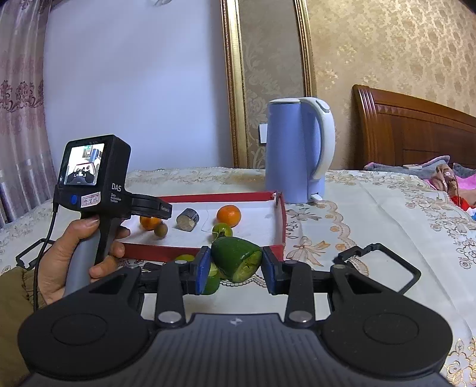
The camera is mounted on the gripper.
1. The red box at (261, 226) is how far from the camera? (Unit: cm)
~40.3 centimeters
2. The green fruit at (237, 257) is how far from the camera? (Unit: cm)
~12.8 centimeters
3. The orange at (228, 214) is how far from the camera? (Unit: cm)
~39.9 centimeters
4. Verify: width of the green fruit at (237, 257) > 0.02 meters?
yes
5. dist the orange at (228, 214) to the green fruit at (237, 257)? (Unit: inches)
~10.7 inches
